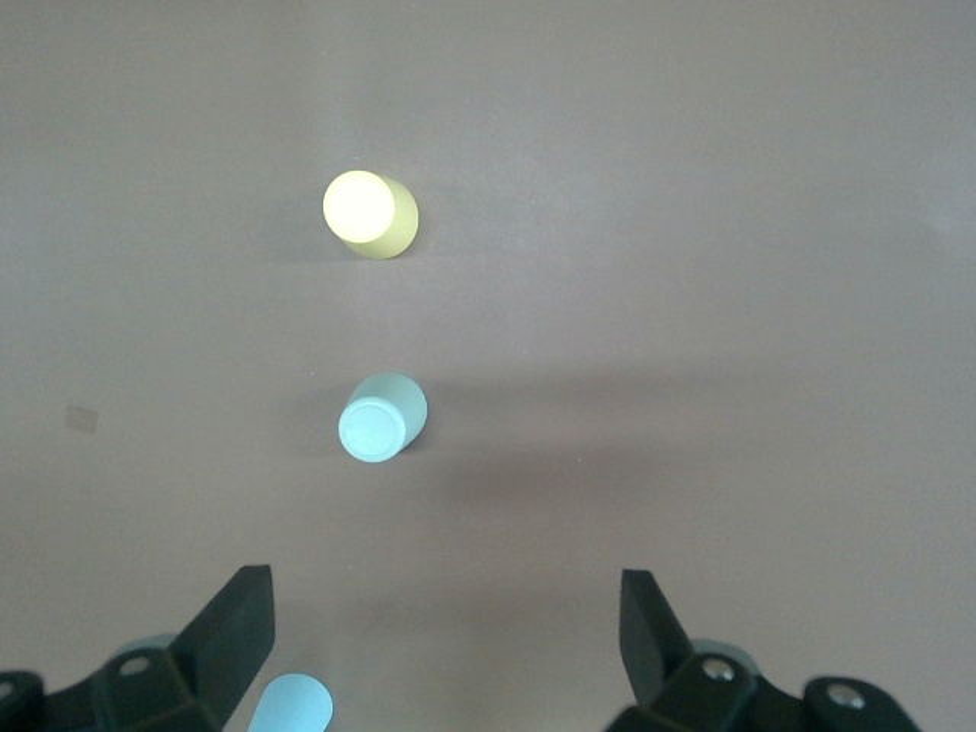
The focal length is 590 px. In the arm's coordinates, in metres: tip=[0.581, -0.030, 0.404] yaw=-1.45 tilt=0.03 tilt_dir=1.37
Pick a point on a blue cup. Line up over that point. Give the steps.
Blue cup: pixel (385, 415)
Spot straight below the gripper: (487, 384)
Offset right in the picture ≈ -0.083 m
Offset up in the picture ≈ -0.013 m
Picture right, in the arm's axes = (cos(yaw), sin(yaw)) = (cos(-1.45), sin(-1.45)) = (0.121, -0.993)
Picture up, in the arm's axes = (-sin(yaw), cos(yaw)) = (0.993, 0.121)
Move = offset right × picture right + offset up × picture up = -0.083 × (0.121, -0.993) + (-0.013) × (0.993, 0.121) = (-0.023, 0.081) m
Goal = tip + move = (0.581, -0.030) + (-0.023, 0.081) = (0.558, 0.051) m
Length of the move = √((-0.023)² + 0.081²) = 0.084 m
Already lined up (within 0.02 m)? 0.084 ≥ 0.02, so no
